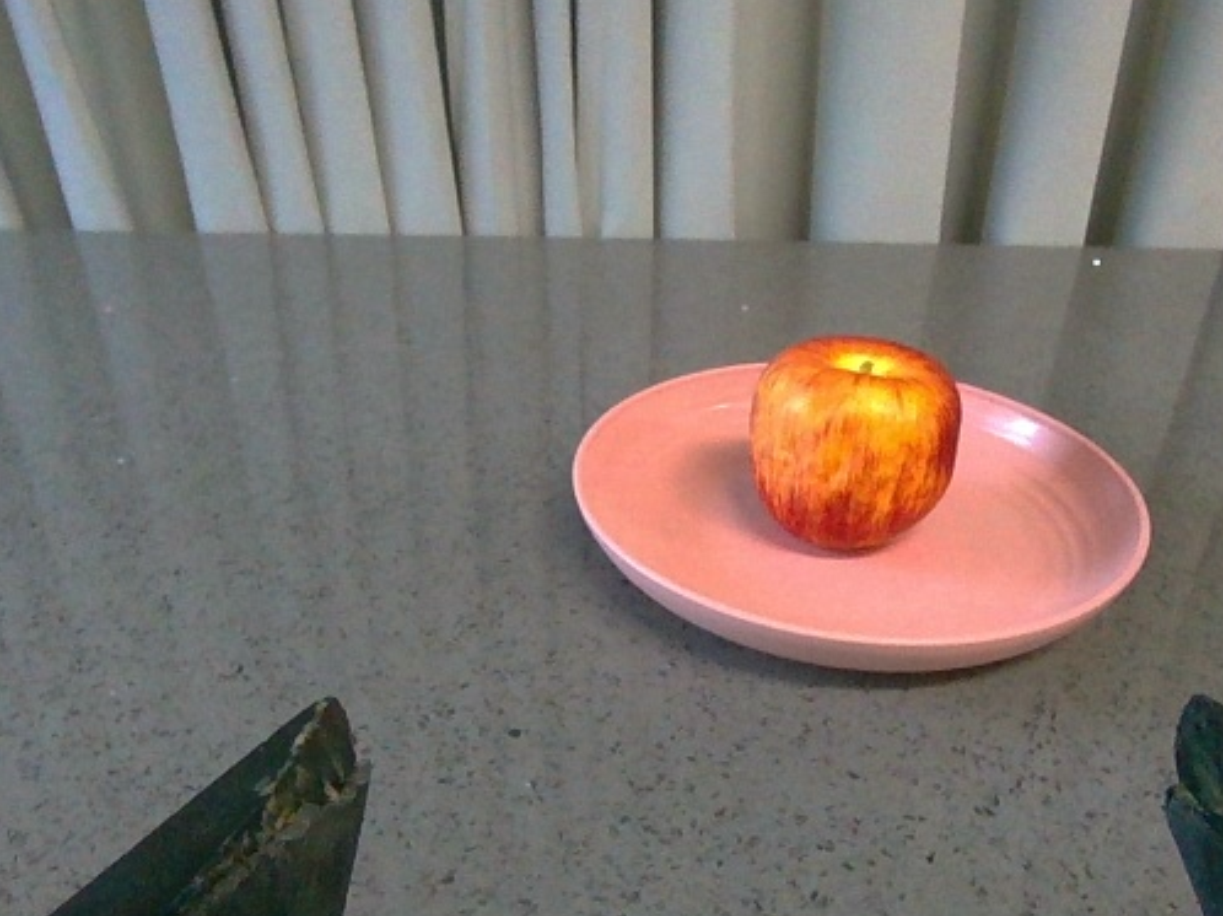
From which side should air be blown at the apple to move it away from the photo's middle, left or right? Left.
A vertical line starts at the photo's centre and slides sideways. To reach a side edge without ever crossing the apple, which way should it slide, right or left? Left.
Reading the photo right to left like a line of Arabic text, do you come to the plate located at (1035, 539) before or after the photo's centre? Before.
